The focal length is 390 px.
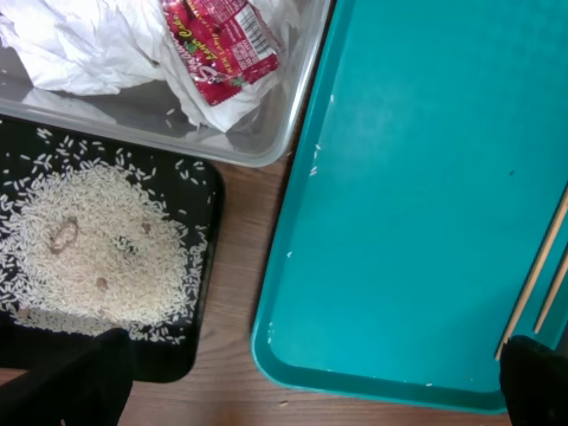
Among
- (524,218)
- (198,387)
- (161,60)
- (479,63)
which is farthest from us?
(198,387)

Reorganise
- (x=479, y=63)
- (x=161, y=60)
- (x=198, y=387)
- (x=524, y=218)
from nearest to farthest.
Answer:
(x=161, y=60), (x=479, y=63), (x=524, y=218), (x=198, y=387)

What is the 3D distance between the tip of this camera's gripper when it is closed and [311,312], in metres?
0.266

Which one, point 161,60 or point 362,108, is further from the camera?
point 362,108

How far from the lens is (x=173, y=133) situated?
10.78 inches

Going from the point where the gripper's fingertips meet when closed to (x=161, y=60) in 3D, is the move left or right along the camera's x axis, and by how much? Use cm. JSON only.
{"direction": "left", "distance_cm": 9.0}

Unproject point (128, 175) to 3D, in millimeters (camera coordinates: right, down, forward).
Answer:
(-121, -29, 314)

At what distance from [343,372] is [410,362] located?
2.66 inches

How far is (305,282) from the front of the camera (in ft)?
1.134

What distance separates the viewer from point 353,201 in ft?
1.083

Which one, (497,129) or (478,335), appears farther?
(478,335)

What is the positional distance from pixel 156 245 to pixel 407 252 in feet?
0.717

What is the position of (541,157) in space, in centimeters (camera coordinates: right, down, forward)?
(23.5, -5.0, 32.8)

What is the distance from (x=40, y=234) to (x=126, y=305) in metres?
0.086

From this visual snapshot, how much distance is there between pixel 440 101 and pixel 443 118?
0.015 m

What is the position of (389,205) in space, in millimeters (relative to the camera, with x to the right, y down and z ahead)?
(94, -7, 332)

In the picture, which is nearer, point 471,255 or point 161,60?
point 161,60

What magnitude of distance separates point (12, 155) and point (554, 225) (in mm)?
467

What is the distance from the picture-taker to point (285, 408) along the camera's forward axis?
379 mm

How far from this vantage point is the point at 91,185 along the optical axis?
1.030ft

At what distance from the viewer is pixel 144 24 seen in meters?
0.260

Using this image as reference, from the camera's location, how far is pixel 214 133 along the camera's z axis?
28.7 cm

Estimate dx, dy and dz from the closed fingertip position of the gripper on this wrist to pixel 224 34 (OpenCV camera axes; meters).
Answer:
(-0.048, -0.155, 0.170)

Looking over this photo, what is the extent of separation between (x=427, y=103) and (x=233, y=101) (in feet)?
0.526

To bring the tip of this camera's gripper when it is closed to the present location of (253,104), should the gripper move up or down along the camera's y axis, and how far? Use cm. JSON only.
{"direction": "up", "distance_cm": 11.3}

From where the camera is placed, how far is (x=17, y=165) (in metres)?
0.308

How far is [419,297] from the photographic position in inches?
13.99
